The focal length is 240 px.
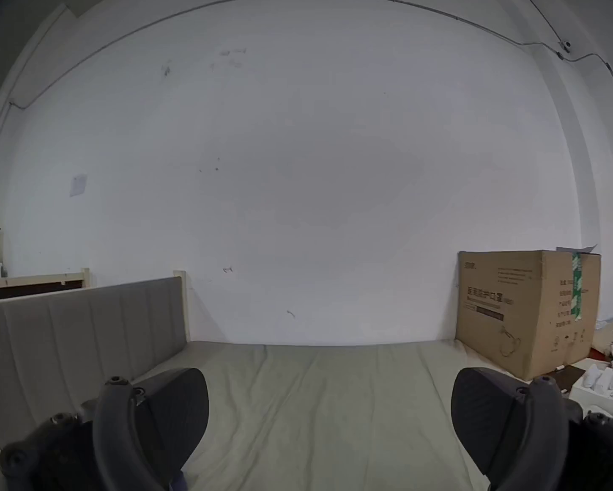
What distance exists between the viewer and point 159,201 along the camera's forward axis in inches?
49.99

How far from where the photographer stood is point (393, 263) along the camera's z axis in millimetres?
1182

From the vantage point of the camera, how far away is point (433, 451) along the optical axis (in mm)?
359

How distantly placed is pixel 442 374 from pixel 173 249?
1454 millimetres

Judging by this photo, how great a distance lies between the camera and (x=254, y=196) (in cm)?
123.8

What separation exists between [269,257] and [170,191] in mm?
730

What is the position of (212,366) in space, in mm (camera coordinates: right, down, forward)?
(-406, 497, 882)

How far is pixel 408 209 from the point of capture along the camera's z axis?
1192 mm

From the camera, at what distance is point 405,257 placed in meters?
1.180

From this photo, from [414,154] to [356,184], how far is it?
394 millimetres

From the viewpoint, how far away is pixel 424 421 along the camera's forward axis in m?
0.481

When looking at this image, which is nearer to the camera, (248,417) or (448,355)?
(248,417)

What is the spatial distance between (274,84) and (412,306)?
5.024 feet

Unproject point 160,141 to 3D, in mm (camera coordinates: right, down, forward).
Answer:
(-954, -677, 1295)

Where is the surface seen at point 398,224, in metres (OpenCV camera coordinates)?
(0.475, -0.112, 1.191)

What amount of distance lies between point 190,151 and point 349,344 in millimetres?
1425

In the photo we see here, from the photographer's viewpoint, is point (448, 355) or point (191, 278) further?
point (191, 278)

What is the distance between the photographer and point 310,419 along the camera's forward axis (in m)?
0.549

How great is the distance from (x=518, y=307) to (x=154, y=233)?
6.070 ft

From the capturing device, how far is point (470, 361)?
31.39 inches

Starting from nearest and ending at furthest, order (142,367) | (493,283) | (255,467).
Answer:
(255,467) → (142,367) → (493,283)

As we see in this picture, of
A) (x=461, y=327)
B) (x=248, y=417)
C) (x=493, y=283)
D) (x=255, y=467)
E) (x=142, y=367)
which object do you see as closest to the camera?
(x=255, y=467)

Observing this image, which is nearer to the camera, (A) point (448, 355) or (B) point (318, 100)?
(A) point (448, 355)
